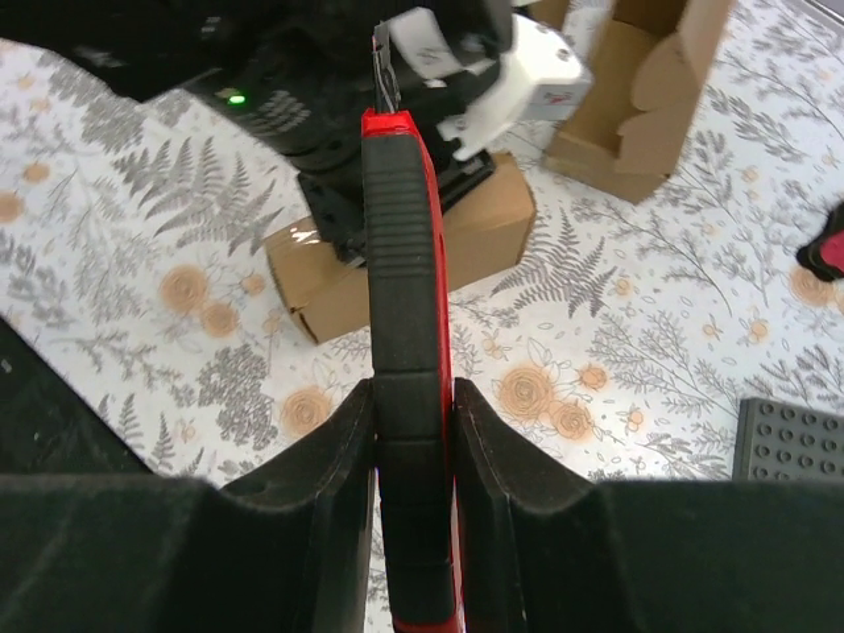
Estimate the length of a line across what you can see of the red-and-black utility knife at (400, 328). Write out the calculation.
Actual size ~ 1.9 cm
Edges: (371, 330), (447, 326)
Size in the image = sqrt((447 - 371)**2 + (330 - 326)**2) = 76 px
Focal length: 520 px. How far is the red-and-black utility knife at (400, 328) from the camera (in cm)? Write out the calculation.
Distance from the camera = focal length * actual size / size in the image = 520 * 1.9 / 76 = 13.0 cm
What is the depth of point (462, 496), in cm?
11.4
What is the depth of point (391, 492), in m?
0.122
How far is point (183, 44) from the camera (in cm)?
14.6
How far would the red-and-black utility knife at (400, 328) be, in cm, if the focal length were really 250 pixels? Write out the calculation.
Distance from the camera = focal length * actual size / size in the image = 250 * 1.9 / 76 = 6.2 cm
